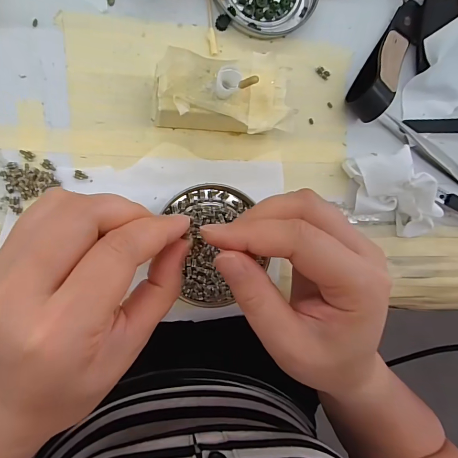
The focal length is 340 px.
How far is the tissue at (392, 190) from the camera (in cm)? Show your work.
Opposite edges: (404, 145), (424, 233)
Physical size ≈ 6.5 cm
Size in pixels = √((424 − 404)² + (233 − 145)²) = 90 px
Depth = focal length × physical size / size in pixels = 340 × 6.5 / 90 = 24.6 cm
